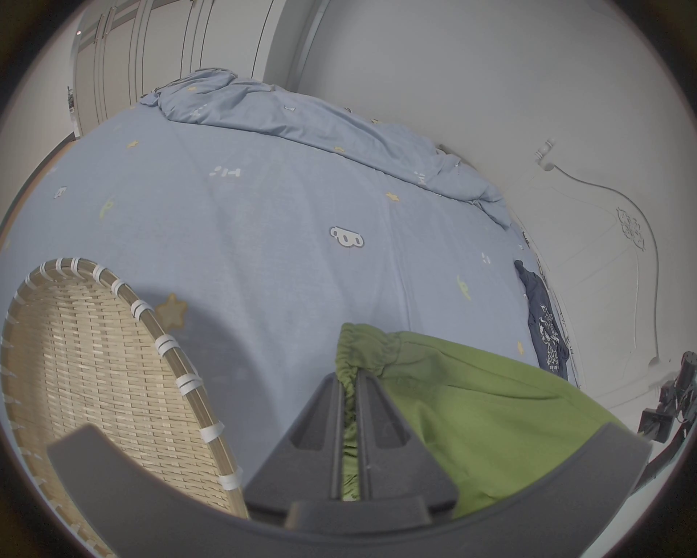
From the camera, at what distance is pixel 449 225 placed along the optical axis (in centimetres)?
42.8

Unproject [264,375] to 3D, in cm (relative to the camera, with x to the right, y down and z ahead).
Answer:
(-7.3, 8.4, 14.4)

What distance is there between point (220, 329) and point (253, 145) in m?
0.36

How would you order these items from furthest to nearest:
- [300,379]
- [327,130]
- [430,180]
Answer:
[430,180]
[327,130]
[300,379]

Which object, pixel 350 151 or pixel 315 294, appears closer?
pixel 315 294

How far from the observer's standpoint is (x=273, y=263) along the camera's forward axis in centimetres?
20.1

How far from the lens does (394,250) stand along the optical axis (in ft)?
0.96

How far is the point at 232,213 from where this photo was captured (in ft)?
0.70

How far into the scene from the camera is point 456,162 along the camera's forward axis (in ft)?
1.94

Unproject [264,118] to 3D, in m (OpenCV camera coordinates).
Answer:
(-0.196, -0.374, 0.333)

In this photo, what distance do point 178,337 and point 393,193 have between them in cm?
44.0

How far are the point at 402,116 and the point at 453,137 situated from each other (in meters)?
0.45

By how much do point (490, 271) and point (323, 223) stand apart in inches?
16.73

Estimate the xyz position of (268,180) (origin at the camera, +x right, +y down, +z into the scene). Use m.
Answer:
(-0.128, -0.157, 0.267)

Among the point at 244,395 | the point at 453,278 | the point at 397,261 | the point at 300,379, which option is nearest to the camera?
the point at 244,395

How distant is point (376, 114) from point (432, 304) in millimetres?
1427

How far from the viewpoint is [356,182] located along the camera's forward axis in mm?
356

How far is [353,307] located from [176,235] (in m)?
0.23

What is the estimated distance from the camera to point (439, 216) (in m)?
0.43

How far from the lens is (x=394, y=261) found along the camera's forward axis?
0.915 feet

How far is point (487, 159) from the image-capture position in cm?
117.5

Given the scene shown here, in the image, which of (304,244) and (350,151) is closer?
(304,244)
